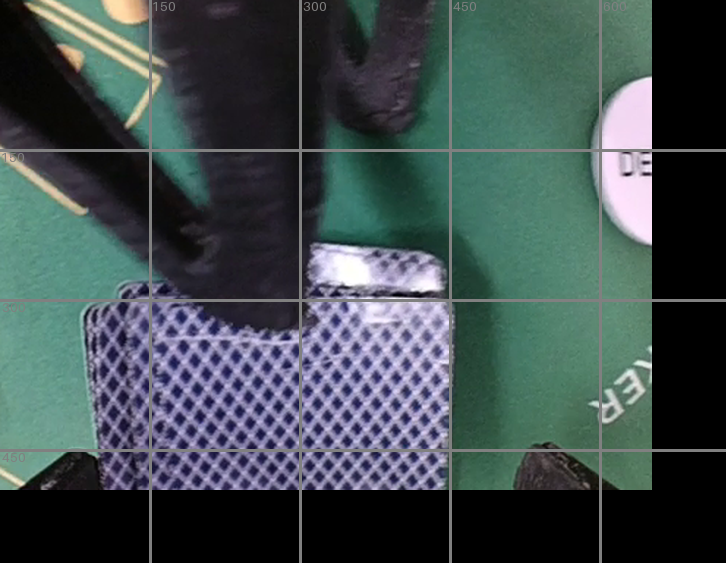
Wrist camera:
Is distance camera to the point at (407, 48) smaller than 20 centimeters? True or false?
true
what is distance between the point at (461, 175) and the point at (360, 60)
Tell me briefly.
Approximately 3.7 centimeters.
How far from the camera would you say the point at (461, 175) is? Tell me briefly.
Depth: 11.9 centimeters.
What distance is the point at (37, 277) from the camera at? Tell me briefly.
The camera is 12.5 centimeters from the point at (37, 277).
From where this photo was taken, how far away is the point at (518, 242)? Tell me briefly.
Roughly 12.0 centimeters.
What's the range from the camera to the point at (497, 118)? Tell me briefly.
Approximately 11.8 centimeters.
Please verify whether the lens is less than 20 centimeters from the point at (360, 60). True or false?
true
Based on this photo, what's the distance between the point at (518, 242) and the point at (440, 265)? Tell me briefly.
That's roughly 2.9 centimeters.
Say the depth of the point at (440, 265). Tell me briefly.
Roughly 10.5 centimeters from the viewpoint.
